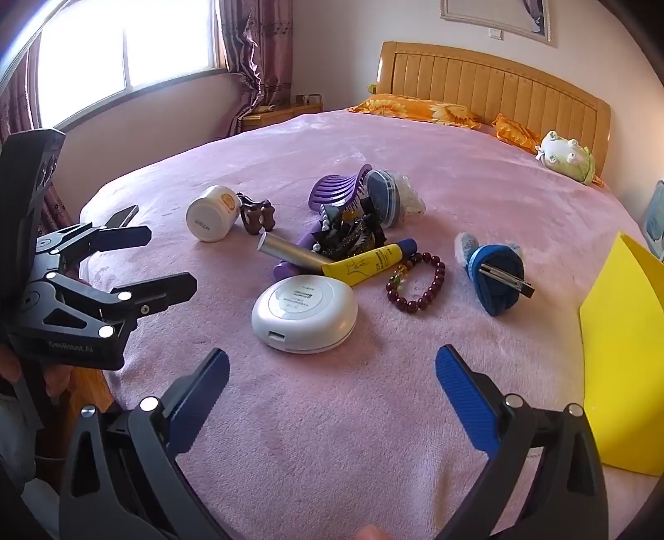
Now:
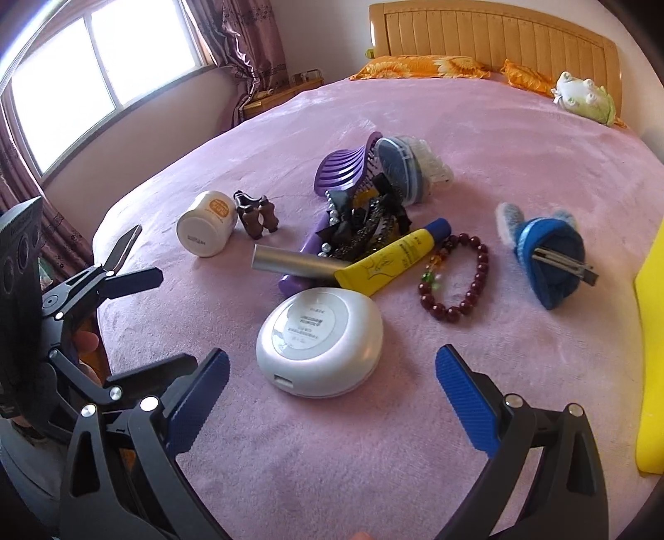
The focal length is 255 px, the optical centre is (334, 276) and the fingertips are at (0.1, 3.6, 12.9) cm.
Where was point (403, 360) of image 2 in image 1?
[371, 333]
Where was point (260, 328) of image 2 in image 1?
[256, 298]
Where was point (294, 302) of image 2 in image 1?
[288, 281]
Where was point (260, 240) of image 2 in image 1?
[259, 235]
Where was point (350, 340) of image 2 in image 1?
[333, 310]
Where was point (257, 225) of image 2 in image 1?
[257, 223]
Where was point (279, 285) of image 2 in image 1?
[274, 271]
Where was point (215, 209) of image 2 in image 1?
[225, 201]
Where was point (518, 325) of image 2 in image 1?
[465, 321]
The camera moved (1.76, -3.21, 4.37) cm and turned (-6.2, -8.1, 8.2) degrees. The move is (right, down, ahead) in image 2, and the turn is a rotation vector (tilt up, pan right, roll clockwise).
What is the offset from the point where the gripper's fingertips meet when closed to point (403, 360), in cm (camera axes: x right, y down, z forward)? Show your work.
In image 1: (371, 333)
Lens distortion: too large to triangulate
Depth by eye ~ 13.7 cm
Right of the camera ~ 3.9 cm
Down from the camera ~ 4.8 cm
Offset = (right, down, depth) - fingertips = (3.9, 4.8, 13.7) - (0.1, 3.6, 12.9) = (3.8, 1.2, 0.8) cm
Between the fingers? maybe
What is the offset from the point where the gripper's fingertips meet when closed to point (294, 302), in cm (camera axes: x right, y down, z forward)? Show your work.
In image 1: (288, 281)
Lens distortion: small
Without the rotation = (288, 281) rotated by (6.2, 8.1, -8.2) degrees = (324, 257)
Parallax in y = 257 - 302 = -45 px
Pixels from centre = 257 - 276 = -19 px
Depth = (focal length * move down - pixels from centre * move ahead) / parallax = (255 * (-3.21) - (-19) * 4.37) / (-45) = (-818.55 - (-83.03)) / (-45) = -735.52 / (-45) = 16.3 cm
Right of the camera = (x - centre x) * depth / focal length = (294 - 334) * 16.3 / 255 = -2.6 cm
Down from the camera = (y - centre y) * depth / focal length = (302 - 276) * 16.3 / 255 = 1.7 cm
Offset = (right, down, depth) - fingertips = (-2.6, 1.7, 16.3) - (0.1, 3.6, 12.9) = (-2.7, -1.9, 3.4) cm
Between the fingers? no
